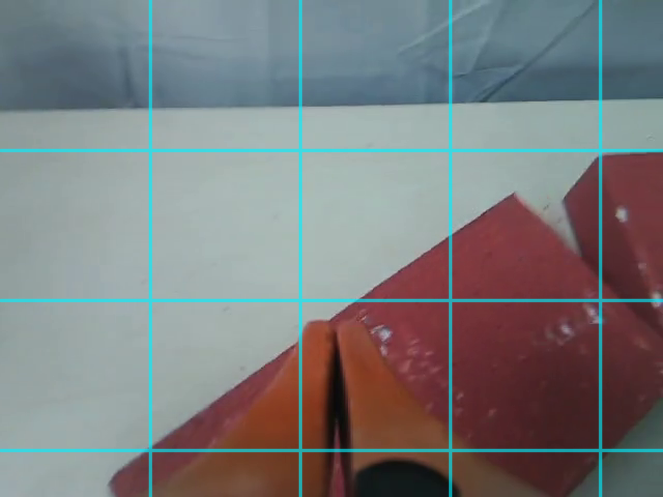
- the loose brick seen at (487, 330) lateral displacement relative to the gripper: Right: 2.9 in.
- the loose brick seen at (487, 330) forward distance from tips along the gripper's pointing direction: 4.4 in.
